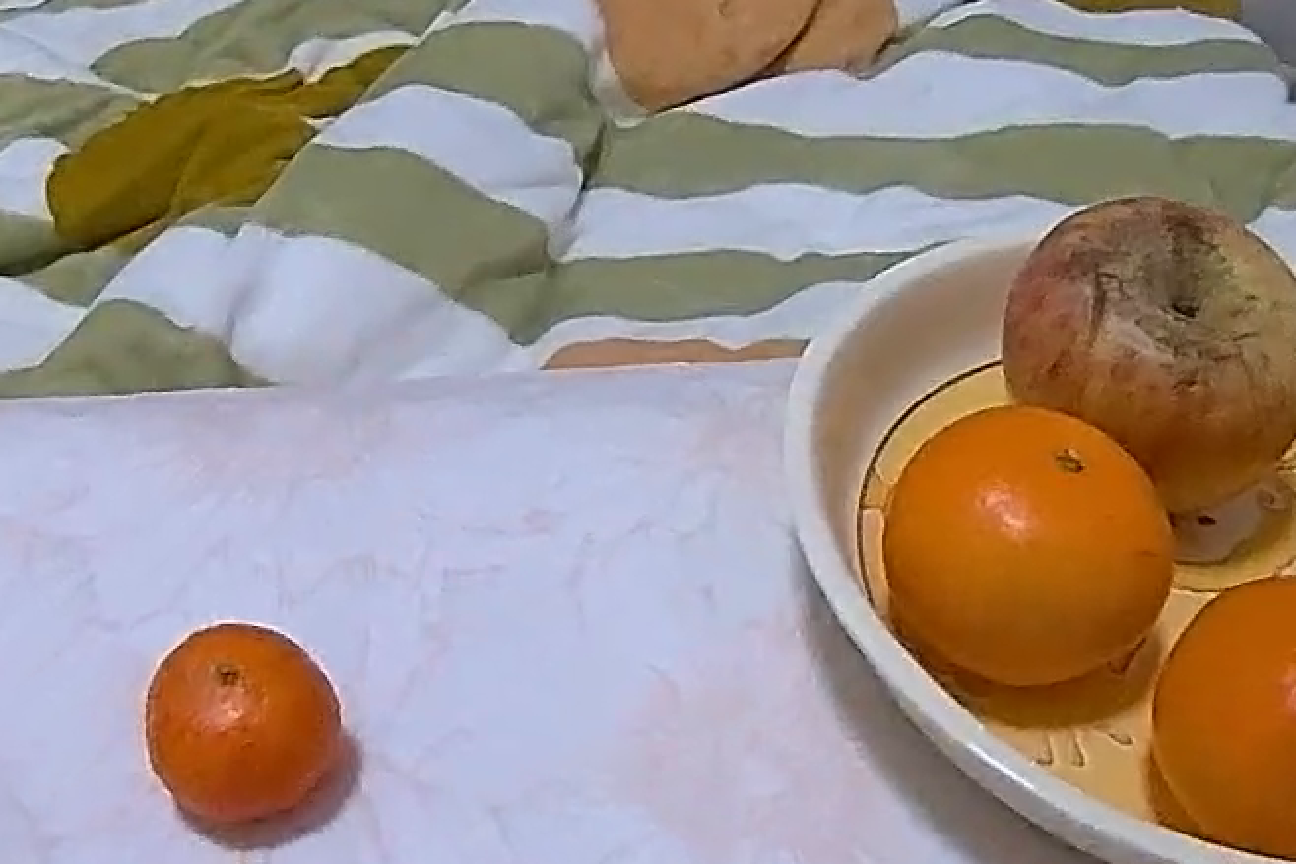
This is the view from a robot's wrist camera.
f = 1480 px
Panning which way, left or right, would be sensible if you want the white bowl near column 920, row 329 centred in the shot?
right
Suppose a half-photo thumbnail must include the part of the white bowl near column 920, row 329. Which half, right or left, should it show?
right
